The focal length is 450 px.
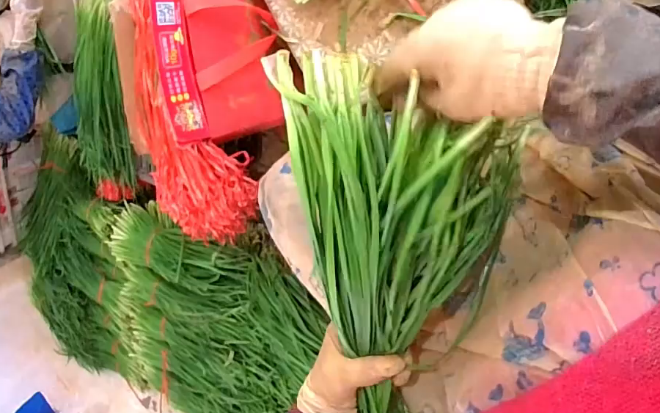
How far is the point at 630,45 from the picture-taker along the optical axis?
0.183 m

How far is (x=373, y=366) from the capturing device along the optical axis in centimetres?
37.6

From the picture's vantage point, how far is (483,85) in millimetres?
246

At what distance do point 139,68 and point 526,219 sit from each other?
577 mm

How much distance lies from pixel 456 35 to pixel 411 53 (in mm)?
32

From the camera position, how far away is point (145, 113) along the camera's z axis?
2.104ft

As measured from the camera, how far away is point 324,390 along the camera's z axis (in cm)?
39.6

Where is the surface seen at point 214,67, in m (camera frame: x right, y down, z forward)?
(-0.173, -0.189, 0.607)

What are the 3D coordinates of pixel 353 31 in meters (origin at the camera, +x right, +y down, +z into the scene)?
(0.024, -0.240, 0.591)

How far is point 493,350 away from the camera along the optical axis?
306 millimetres

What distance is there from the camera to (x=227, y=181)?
0.612 meters

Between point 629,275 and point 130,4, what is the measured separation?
0.729 m

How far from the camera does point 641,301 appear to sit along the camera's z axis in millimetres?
221

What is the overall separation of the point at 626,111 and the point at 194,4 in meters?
0.580

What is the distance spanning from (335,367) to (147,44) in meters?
0.517

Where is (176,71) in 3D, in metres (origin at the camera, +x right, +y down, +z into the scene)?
(-0.224, -0.177, 0.583)

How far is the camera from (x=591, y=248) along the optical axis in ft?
0.900
